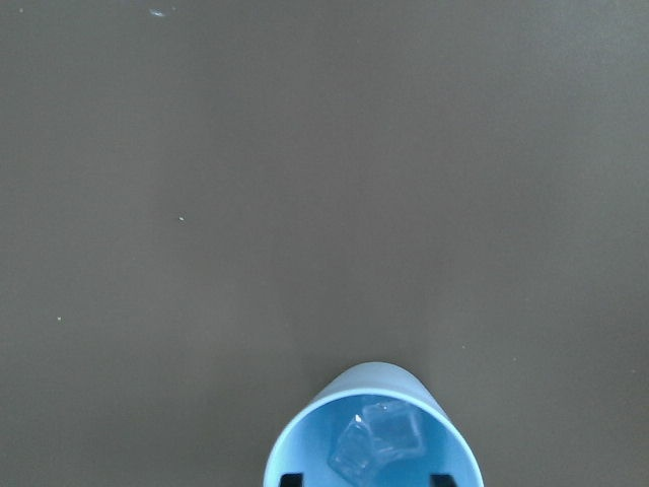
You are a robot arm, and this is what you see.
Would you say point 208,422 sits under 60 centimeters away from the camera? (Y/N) Y
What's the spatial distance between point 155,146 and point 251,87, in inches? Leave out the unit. 2.5
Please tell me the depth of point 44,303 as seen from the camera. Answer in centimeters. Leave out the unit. 27.0
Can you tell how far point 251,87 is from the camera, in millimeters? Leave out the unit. 252
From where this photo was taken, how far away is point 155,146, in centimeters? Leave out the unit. 26.0
